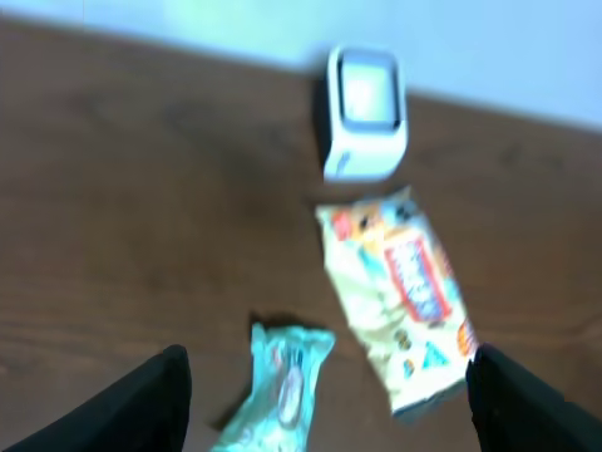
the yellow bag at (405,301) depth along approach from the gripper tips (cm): 25.7
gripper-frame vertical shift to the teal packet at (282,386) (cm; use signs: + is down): 18.7
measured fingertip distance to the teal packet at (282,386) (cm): 25.3
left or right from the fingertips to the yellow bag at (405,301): right
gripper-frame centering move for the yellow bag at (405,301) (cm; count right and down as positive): [7.8, 17.1]
